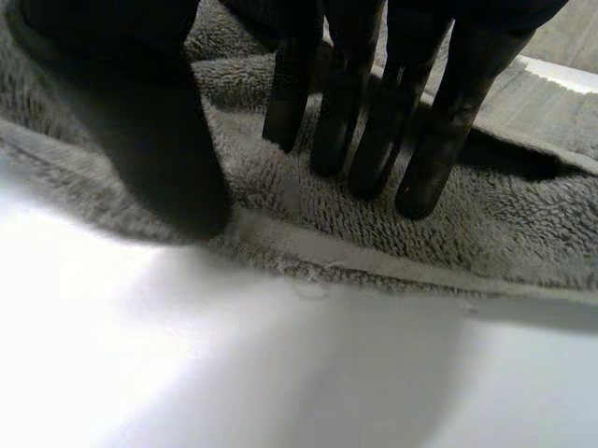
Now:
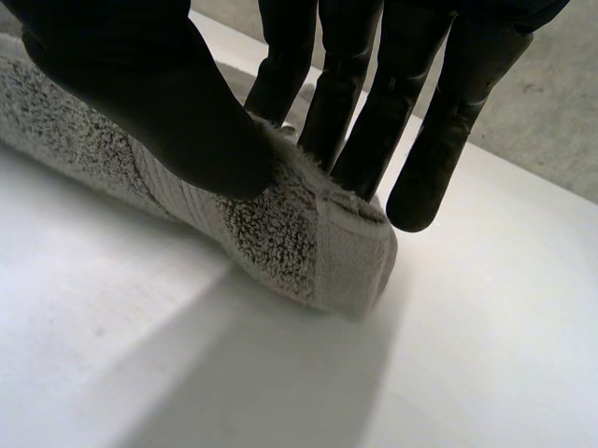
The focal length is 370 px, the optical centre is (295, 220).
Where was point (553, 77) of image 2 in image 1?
out of view
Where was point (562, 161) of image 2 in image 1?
out of view
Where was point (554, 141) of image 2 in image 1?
out of view
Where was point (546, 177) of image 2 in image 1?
out of view
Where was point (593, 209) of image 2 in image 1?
out of view
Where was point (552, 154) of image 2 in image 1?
out of view
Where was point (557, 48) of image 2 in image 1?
out of view
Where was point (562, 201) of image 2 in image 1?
out of view
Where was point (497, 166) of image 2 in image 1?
out of view
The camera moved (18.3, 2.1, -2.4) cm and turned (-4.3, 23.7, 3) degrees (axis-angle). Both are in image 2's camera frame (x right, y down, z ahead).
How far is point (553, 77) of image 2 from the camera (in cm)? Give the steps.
Match in image 1: out of view, so can't triangulate
Estimated depth ≈ 52.4 cm
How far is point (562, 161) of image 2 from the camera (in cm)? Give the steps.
Match in image 1: out of view, so can't triangulate
Estimated depth ≈ 56.0 cm
